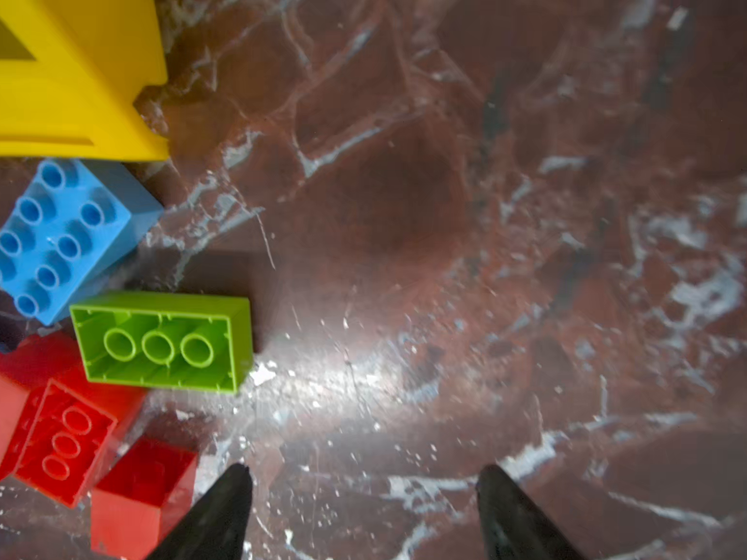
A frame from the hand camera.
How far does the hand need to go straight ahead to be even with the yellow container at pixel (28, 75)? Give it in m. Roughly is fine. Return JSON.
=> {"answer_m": 0.04}
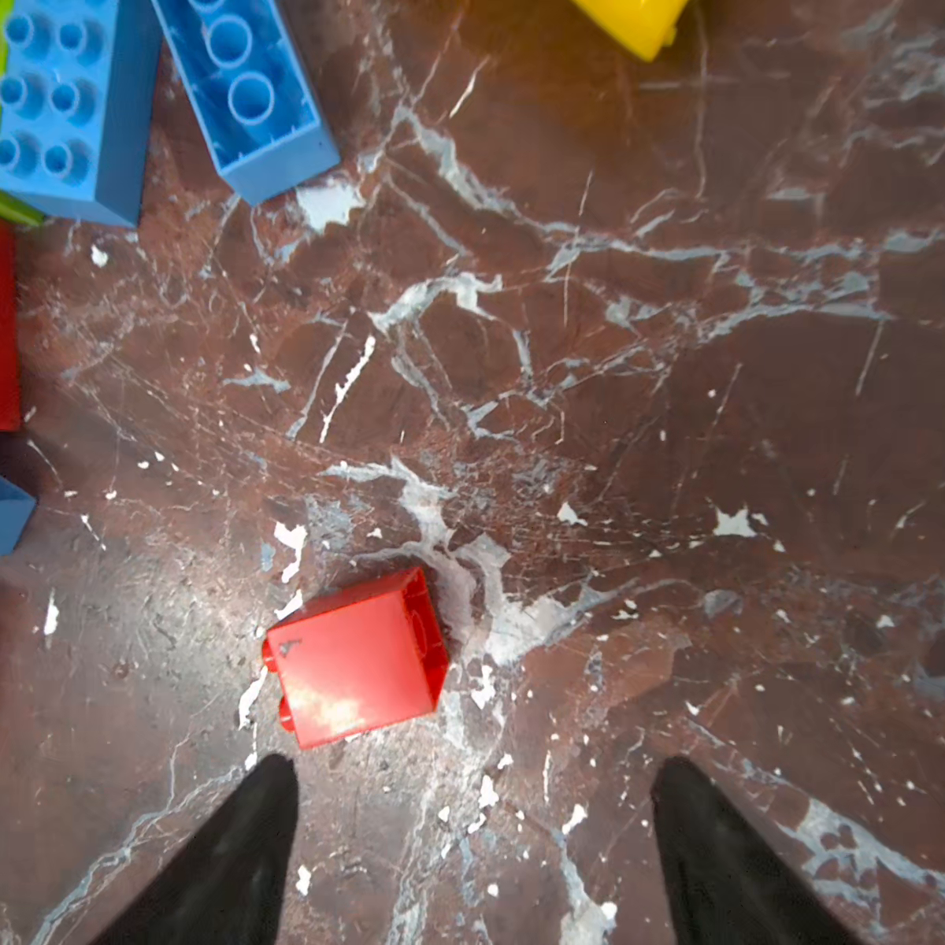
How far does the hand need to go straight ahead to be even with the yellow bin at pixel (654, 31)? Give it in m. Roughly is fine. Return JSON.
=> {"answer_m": 0.10}
